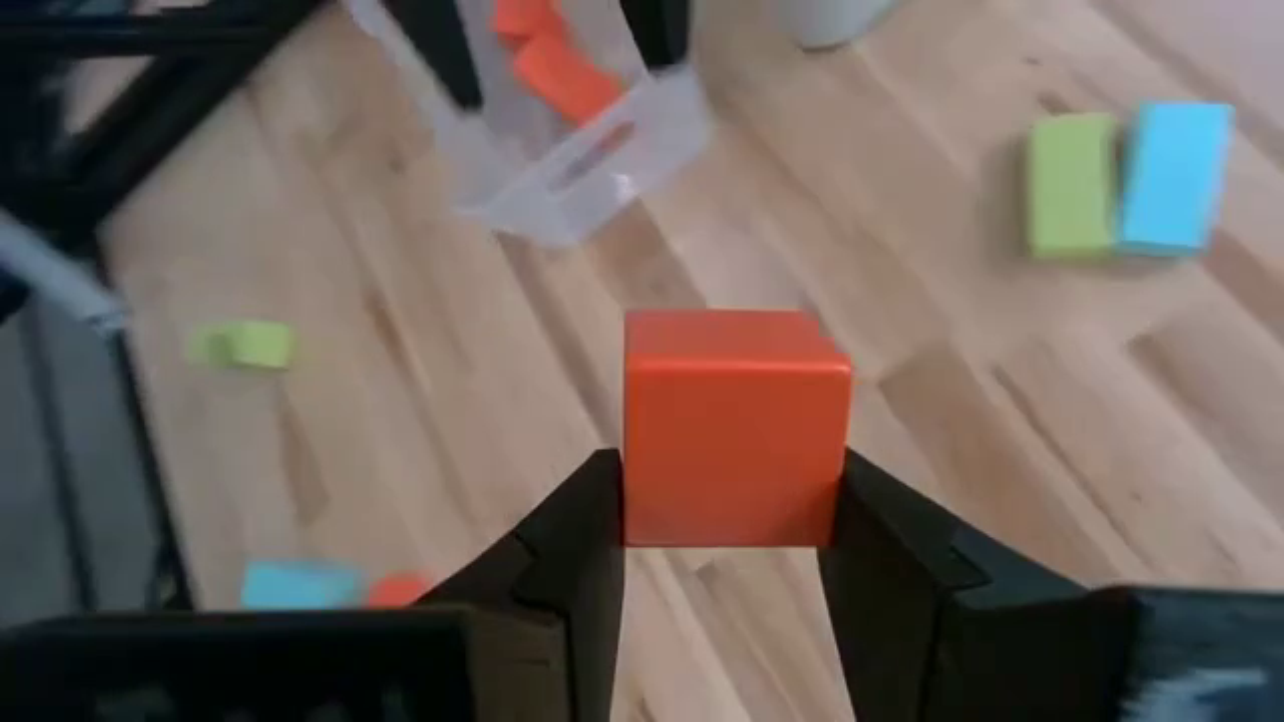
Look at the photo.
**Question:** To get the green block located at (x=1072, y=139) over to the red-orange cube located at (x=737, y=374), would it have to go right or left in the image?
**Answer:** left

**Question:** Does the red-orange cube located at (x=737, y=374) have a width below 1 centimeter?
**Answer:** no

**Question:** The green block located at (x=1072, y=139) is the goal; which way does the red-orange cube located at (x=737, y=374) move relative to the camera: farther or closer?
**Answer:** farther

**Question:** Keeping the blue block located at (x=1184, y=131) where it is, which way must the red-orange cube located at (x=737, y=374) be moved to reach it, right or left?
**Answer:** right

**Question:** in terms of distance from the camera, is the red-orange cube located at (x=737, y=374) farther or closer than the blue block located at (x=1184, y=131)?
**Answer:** closer

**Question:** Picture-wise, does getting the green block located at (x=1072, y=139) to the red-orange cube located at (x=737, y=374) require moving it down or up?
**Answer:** down

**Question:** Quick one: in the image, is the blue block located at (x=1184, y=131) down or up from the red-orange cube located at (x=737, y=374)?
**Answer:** up

